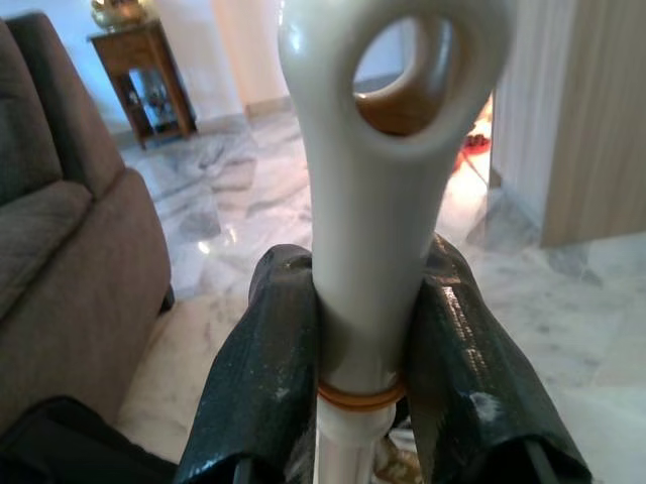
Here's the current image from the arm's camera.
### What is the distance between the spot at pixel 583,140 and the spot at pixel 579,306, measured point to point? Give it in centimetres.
around 40.6 centimeters

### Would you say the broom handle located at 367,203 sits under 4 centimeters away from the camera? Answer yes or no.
no

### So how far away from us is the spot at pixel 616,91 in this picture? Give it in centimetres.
around 94.0 centimeters

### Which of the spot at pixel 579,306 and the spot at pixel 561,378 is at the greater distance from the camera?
the spot at pixel 579,306

